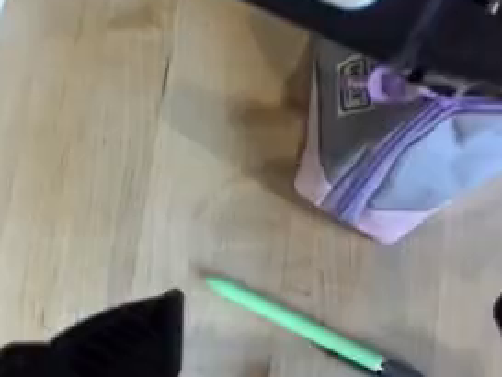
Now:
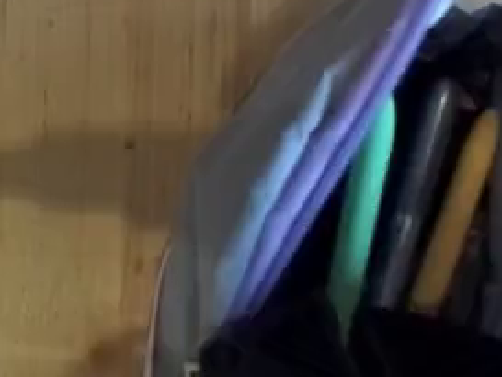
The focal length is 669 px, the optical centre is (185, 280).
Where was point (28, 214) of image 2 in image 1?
[256, 24]
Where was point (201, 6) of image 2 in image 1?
out of view
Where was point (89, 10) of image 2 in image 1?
out of view
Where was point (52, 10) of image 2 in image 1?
out of view
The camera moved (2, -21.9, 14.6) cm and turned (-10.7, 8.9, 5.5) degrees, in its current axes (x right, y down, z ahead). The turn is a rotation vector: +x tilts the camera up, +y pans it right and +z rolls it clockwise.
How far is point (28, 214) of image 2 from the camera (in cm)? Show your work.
In image 1: (256, 24)
Lens distortion: small
With the camera's turn undone = (256, 24) rotated by (10.7, -8.9, -5.5) degrees = (120, -133)
Shift in y = -133 − 214 = -347 px
Pixels from centre = -133 − 280 = -413 px
Depth = (focal length × move down − pixels from centre × move ahead) ÷ shift = (669 × (-21.9) − (-413) × 14.6) ÷ (-347) = (-14651.1 − (-6029.8)) ÷ (-347) = -8621.3 ÷ (-347) = 24.8 cm
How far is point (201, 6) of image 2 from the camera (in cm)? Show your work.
In image 1: out of view, so can't triangulate
Depth ≈ 24.8 cm
